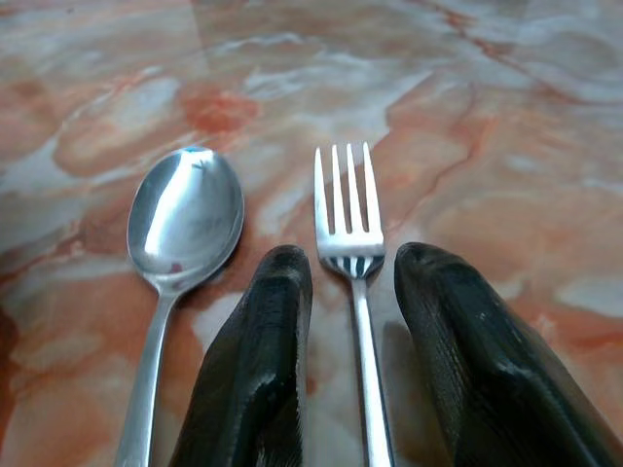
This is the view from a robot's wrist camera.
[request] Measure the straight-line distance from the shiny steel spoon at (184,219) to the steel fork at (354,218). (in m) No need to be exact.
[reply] I get 0.06m.
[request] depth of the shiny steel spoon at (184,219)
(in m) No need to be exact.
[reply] Maybe 0.13m.
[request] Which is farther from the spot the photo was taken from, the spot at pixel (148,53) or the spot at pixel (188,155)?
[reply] Probably the spot at pixel (148,53).
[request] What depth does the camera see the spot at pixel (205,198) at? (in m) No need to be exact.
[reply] Somewhere near 0.13m.
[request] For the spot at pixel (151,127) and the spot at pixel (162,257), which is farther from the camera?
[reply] The spot at pixel (151,127) is farther.
